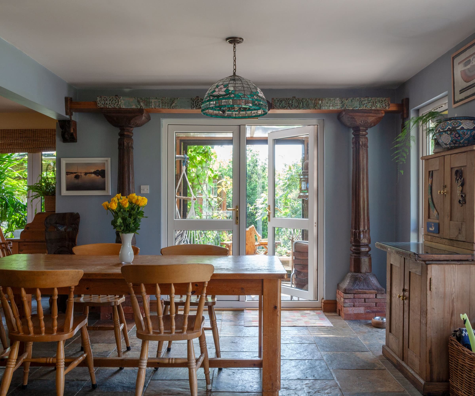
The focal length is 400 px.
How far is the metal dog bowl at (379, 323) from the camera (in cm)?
388.3
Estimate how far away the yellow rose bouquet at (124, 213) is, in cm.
276.8
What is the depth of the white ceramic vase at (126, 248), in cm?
279.1
